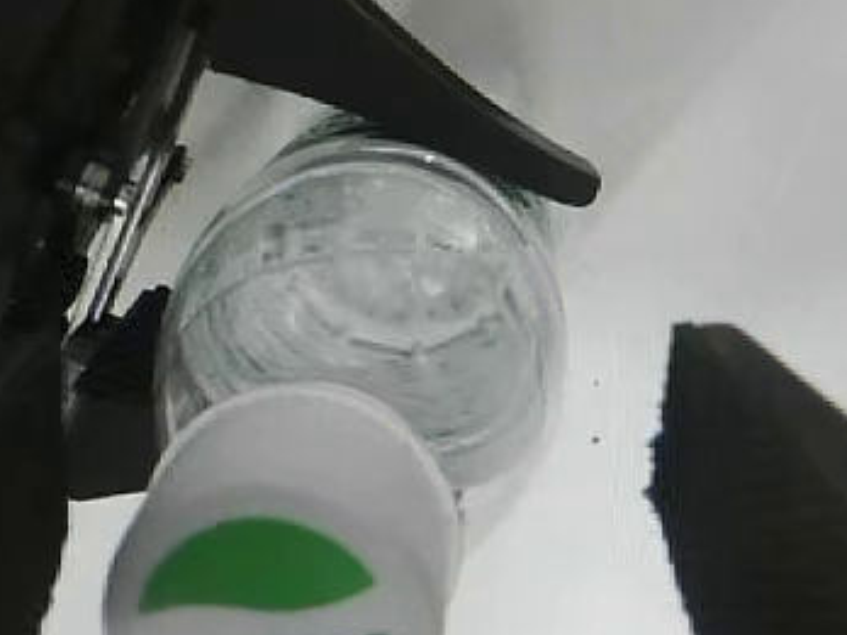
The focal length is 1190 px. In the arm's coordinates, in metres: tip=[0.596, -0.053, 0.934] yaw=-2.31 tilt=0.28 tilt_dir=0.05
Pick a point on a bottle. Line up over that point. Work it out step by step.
Bottle: at (368, 276)
Spot straight below the gripper: (366, 419)
Offset right in the image ≈ -0.009 m
Offset up in the image ≈ -0.003 m
Image right, in the arm's axes = (cos(yaw), sin(yaw)) = (cos(-2.31), sin(-2.31)) = (-0.674, -0.739)
Image up, in the arm's axes = (-sin(yaw), cos(yaw)) = (0.739, -0.674)
Move = offset right × image right + offset up × image up = -0.009 × (-0.674, -0.739) + (-0.003) × (0.739, -0.674) = (0.004, 0.009) m
Goal = tip + move = (0.596, -0.053) + (0.004, 0.009) = (0.600, -0.044) m
Distance to move = √(0.004² + 0.009²) = 0.010 m
Lined up before the move (within 0.02 m)? 0.010 < 0.02, so yes
